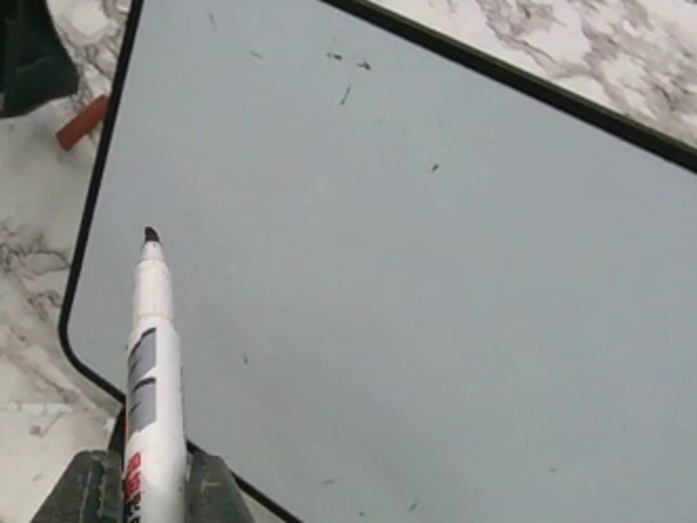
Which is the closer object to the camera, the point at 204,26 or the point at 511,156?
the point at 511,156

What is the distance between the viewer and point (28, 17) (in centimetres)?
44.0

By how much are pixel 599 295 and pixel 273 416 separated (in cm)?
14.3

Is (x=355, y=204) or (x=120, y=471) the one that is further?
(x=355, y=204)

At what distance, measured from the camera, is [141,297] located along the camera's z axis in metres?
0.17

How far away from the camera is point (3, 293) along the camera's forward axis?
1.564 ft

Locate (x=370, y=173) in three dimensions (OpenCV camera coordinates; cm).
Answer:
(0.6, -3.1, 33.5)

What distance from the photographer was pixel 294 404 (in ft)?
1.24

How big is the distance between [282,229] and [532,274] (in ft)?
0.32

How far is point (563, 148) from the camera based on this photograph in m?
0.30

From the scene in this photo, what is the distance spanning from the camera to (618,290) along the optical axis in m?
0.31

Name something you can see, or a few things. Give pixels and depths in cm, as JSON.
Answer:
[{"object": "white marker", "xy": [148, 393], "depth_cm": 15.2}]

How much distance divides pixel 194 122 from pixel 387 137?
8.2 cm

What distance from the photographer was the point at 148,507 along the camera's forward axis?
0.13 m

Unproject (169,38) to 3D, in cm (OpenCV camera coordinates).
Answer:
(-7.1, -8.7, 36.0)

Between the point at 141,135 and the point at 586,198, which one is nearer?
the point at 586,198

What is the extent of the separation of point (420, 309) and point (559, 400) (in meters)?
0.06

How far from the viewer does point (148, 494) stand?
0.13 meters
